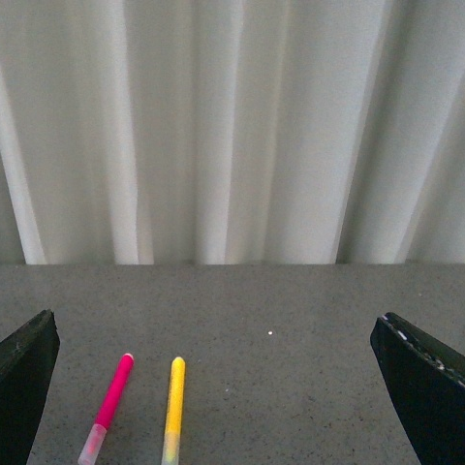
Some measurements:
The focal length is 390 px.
Prompt: how far ahead of the gripper tips is the pink pen at (109, 408) along its axis
Response: About 0.178 meters, forward only.

Prompt: Looking through the gripper camera, what's the vertical distance between the gripper's aim line and the pink pen at (109, 408)?
Response: Jog 0.280 meters down.

Prompt: If the gripper were to line up with the pink pen at (109, 408), would it shift left or right?
Response: Hmm, left.

